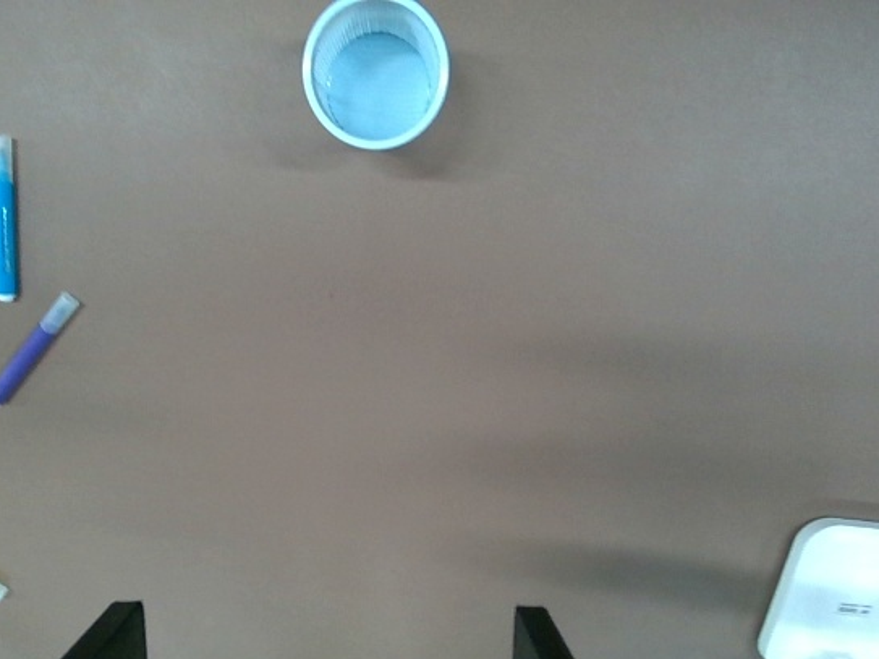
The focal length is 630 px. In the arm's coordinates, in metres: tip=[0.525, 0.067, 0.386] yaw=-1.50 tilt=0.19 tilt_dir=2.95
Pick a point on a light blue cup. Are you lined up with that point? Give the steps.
Light blue cup: at (376, 57)
Going straight down, the gripper lands at: (383, 326)
Gap right in the image: about -0.003 m
Gap up in the image: about 0.206 m
Image right, in the arm's axes = (cos(yaw), sin(yaw)) = (cos(-1.50), sin(-1.50)) = (0.071, -0.997)
Image up, in the arm's axes = (-sin(yaw), cos(yaw)) = (0.997, 0.071)
Move = gap right * image right + gap up * image up = -0.003 * (0.071, -0.997) + 0.206 * (0.997, 0.071) = (0.205, 0.018) m
Goal = tip + move = (0.525, 0.067) + (0.205, 0.018) = (0.730, 0.085) m
Length of the move = sqrt(0.205^2 + 0.018^2) = 0.206 m
Lined up (within 0.02 m)? 0.206 >= 0.02, so no
